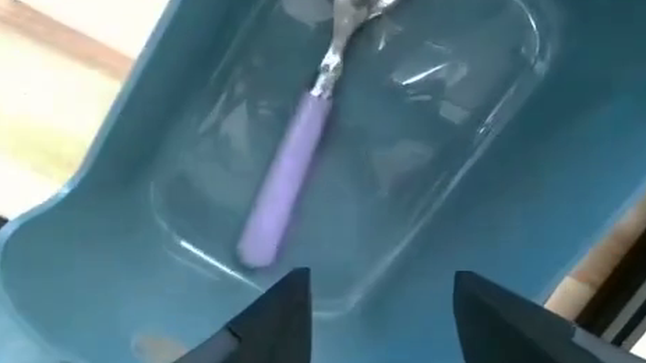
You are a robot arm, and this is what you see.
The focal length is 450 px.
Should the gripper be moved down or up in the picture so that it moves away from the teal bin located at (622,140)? down
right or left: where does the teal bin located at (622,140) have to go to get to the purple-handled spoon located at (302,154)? left
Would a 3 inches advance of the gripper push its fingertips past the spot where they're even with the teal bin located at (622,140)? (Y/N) Y
